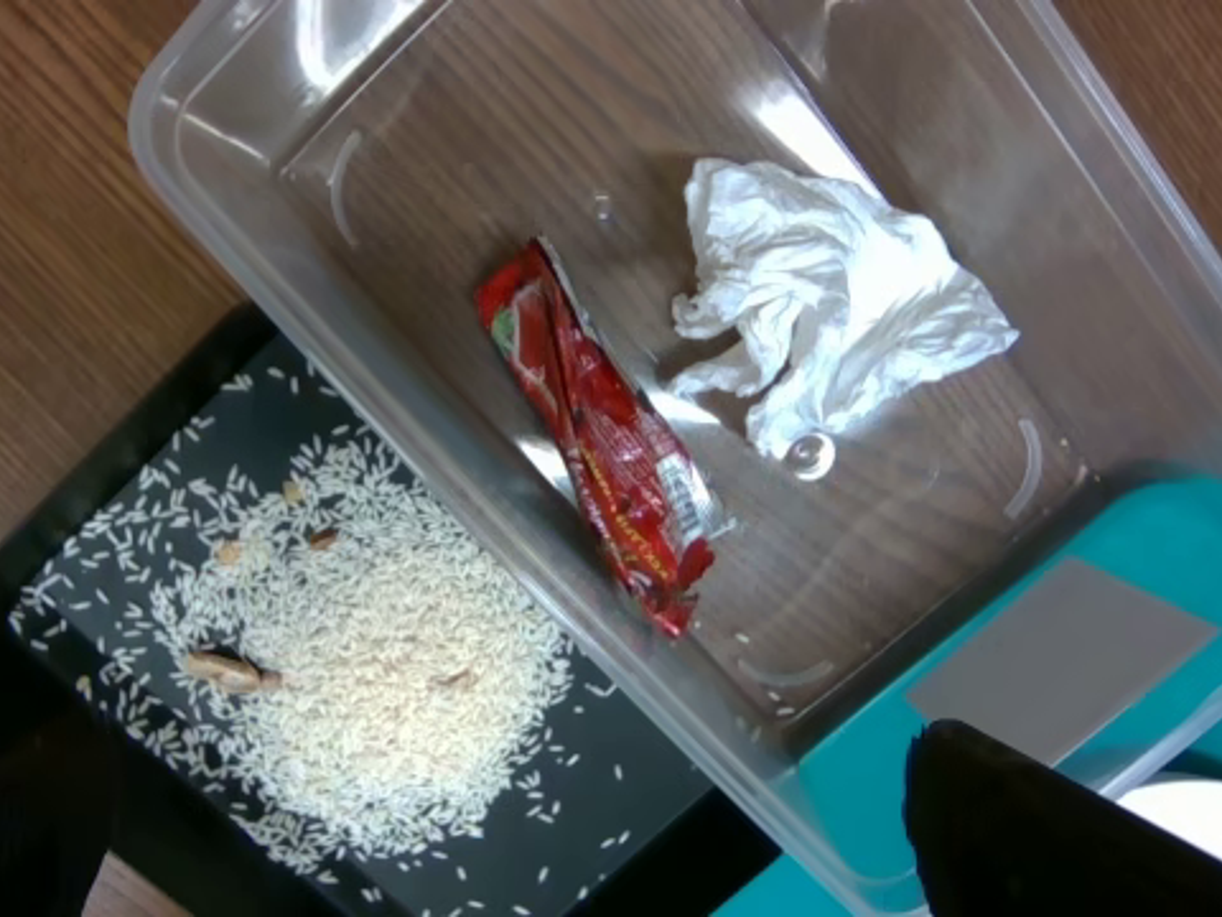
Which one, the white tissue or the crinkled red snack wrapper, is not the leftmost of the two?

the white tissue

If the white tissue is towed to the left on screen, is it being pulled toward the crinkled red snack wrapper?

yes

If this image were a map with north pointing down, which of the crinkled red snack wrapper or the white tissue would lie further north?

the crinkled red snack wrapper

